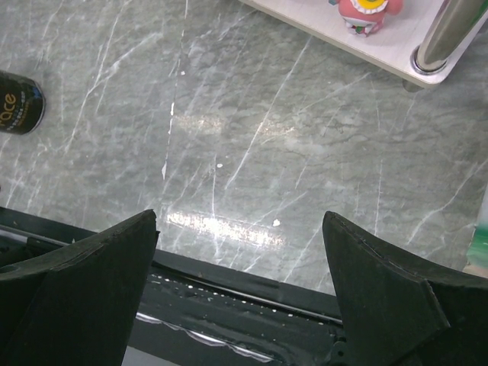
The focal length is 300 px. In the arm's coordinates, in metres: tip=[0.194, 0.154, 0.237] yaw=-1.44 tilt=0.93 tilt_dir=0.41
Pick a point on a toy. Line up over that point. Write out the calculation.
Toy: at (363, 15)
Going straight down, the gripper lands at: (312, 197)
Error right in the picture ≈ 0.059 m
Error up in the picture ≈ 0.155 m
Picture right, in the arm's axes = (cos(yaw), sin(yaw)) = (cos(-1.44), sin(-1.44)) = (0.130, -0.991)
Picture up, in the arm's axes = (-sin(yaw), cos(yaw)) = (0.991, 0.130)
Move = error right * picture right + error up * picture up = 0.059 * (0.130, -0.991) + 0.155 * (0.991, 0.130) = (0.161, -0.038) m
Target = tip + move = (0.194, 0.154) + (0.161, -0.038) = (0.355, 0.116) m
Length of the move = sqrt(0.161^2 + (-0.038)^2) = 0.165 m
Already lined up (within 0.02 m)? 0.165 >= 0.02, so no
